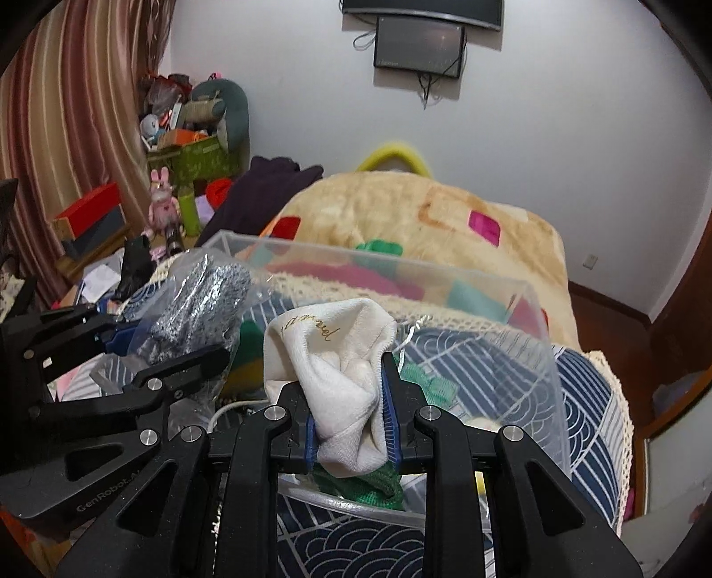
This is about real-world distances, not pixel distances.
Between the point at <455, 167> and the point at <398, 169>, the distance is 29 cm.
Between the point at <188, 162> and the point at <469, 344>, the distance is 150 cm.
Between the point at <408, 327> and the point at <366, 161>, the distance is 131 cm.
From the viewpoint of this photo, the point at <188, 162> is 114 cm away.
